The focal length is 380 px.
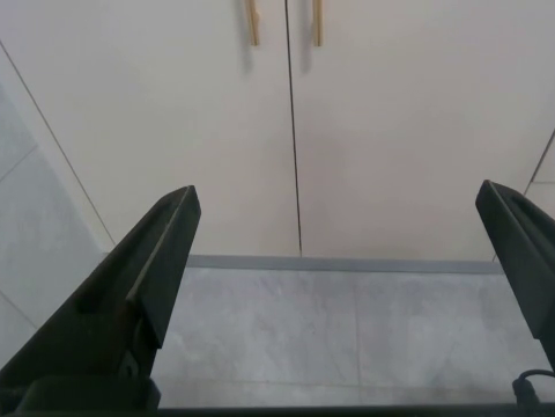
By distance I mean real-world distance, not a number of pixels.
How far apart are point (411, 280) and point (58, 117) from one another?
2.567 feet

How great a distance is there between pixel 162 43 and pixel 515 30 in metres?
0.459

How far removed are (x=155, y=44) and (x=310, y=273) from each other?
2.003 ft

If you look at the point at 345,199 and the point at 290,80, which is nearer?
the point at 290,80

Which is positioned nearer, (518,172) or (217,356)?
(518,172)

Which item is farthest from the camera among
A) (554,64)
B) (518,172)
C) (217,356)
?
(217,356)

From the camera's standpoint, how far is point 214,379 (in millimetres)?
765

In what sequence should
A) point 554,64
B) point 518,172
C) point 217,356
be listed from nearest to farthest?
point 554,64 → point 518,172 → point 217,356

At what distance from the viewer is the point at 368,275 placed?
91.2 cm

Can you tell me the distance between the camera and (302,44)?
0.497m

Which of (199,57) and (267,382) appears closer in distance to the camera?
(199,57)

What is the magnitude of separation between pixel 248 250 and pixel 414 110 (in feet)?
1.452

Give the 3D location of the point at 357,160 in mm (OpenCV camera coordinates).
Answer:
(133, -79, 618)

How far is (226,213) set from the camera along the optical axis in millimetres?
740

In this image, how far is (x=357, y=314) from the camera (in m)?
0.837

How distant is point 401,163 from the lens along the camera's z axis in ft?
2.013

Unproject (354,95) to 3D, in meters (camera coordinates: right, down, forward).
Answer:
(0.111, -0.163, 0.540)

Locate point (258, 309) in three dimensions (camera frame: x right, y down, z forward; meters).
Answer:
(-0.043, 0.232, 0.871)

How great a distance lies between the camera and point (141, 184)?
71.0cm

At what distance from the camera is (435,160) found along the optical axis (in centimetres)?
60.1

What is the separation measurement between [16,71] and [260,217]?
43.6 cm

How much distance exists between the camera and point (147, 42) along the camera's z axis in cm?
52.3

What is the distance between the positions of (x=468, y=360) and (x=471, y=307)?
0.419 feet
